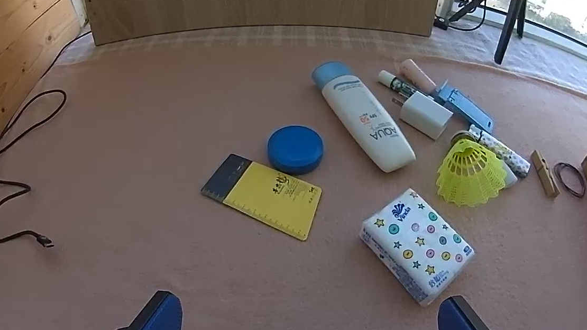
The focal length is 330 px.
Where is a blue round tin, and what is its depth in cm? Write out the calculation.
Position in the image: (295, 149)
Endpoints: (266, 150), (324, 150)
Size in pixels = 324 - 266 = 58 px
True size ≈ 5.0 cm
Distance from the camera = focal length * true size / size in pixels = 330 * 5.0 / 58 = 28.4 cm
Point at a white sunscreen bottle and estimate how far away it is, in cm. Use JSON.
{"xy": [364, 115], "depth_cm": 29.1}
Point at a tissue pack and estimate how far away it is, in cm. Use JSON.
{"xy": [419, 245], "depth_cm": 21.9}
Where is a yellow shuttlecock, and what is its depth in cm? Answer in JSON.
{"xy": [469, 172], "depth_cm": 25.6}
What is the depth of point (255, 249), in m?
0.24
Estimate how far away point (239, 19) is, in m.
0.42
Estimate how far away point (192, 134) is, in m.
0.30
